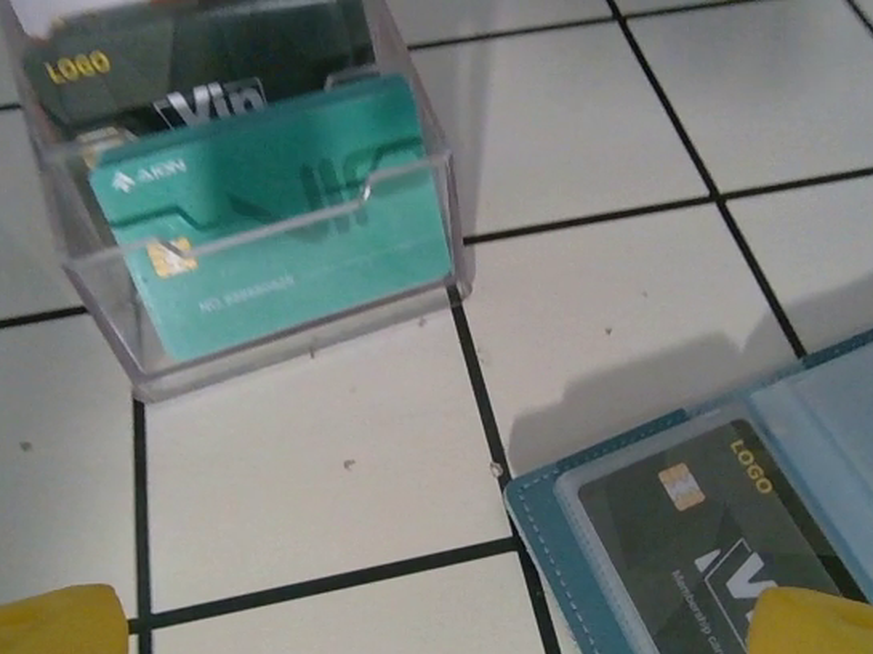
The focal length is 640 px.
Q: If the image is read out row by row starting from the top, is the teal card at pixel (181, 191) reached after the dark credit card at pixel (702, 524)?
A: no
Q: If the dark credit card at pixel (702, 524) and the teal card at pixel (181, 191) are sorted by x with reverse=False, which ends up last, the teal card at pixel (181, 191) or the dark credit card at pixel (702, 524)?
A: the dark credit card
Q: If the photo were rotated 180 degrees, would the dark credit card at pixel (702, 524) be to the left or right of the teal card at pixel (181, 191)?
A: left
